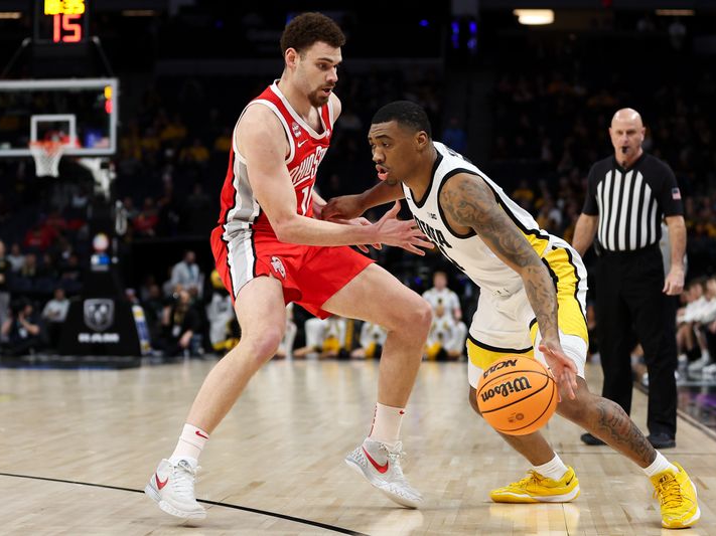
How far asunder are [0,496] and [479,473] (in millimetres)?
2209

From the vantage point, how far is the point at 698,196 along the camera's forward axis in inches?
801

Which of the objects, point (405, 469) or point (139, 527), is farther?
point (405, 469)

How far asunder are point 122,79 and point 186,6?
2458 mm

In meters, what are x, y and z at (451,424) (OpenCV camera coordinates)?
(0.64, 1.07, 7.42)

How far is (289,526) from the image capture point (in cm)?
398

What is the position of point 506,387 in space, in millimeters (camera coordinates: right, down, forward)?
(529, 428, 3896)

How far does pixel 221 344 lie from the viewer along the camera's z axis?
1710cm

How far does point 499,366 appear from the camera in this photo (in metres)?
3.99

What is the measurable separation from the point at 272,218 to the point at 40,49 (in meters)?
10.7

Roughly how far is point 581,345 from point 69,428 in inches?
162

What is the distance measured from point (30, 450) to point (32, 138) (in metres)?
8.68

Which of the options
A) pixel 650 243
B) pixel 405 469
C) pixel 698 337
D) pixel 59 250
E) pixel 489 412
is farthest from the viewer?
pixel 59 250

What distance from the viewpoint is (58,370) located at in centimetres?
1303

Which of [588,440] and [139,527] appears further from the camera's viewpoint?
[588,440]

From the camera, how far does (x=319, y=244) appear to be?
4.22 m

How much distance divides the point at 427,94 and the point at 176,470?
71.9ft

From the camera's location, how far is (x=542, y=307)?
382 centimetres

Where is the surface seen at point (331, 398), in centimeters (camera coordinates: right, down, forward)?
(-23, 114, 951)

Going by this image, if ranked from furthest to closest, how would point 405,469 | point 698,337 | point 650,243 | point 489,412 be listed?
point 698,337 → point 650,243 → point 405,469 → point 489,412

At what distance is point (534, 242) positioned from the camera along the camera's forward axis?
438 centimetres

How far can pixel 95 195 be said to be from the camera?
48.2 ft

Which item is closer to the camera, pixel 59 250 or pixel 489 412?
pixel 489 412
